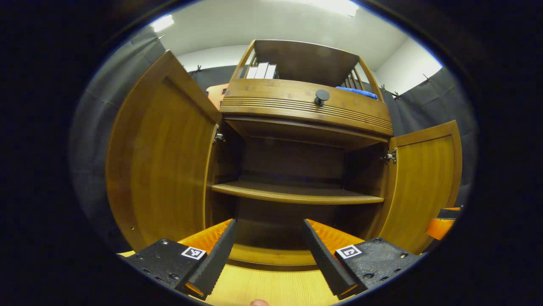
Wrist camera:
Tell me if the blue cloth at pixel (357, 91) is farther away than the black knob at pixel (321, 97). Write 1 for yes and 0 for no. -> 1
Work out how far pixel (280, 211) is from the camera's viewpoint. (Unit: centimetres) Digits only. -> 62.6
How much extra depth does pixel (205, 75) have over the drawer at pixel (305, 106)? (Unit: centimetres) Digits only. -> 51.7
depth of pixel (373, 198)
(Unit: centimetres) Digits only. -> 31.6
